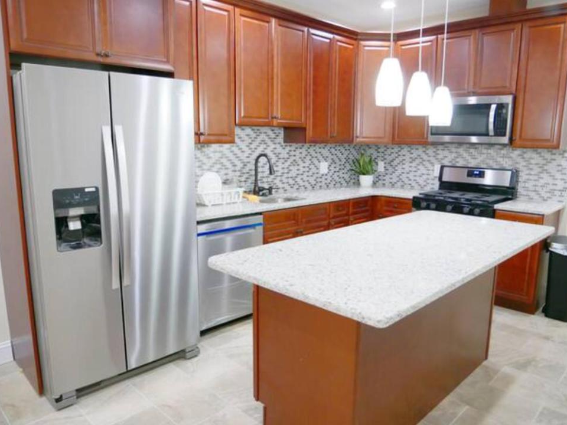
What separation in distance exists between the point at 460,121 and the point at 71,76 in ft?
10.8

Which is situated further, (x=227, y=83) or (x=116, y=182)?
(x=227, y=83)

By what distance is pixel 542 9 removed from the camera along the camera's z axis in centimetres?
338

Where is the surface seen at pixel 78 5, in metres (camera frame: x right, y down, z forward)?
(-1.09, -1.10, 2.27)

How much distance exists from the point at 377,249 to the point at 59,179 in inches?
63.0

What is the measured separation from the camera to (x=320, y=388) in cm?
171

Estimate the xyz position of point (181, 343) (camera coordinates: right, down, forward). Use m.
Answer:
(-0.66, 0.84, 2.74)

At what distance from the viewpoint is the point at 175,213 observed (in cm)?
258

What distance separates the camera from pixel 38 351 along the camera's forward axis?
2308mm

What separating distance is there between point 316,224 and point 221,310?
117 cm

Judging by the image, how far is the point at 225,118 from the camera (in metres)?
3.32

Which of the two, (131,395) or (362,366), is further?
(131,395)

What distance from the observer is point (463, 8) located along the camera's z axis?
4.04 metres

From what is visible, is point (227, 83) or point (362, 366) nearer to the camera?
point (362, 366)

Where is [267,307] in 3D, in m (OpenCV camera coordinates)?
(-0.07, 0.42, 1.88)

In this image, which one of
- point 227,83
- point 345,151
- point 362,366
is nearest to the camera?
point 362,366

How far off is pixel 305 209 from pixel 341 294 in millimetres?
2244

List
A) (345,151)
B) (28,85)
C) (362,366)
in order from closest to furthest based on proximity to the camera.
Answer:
(362,366) → (28,85) → (345,151)

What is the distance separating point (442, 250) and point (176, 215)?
5.04 feet

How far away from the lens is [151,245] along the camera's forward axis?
2495mm

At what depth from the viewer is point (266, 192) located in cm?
391

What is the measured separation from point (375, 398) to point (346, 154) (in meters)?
3.51

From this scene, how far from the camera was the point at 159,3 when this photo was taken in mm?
2547
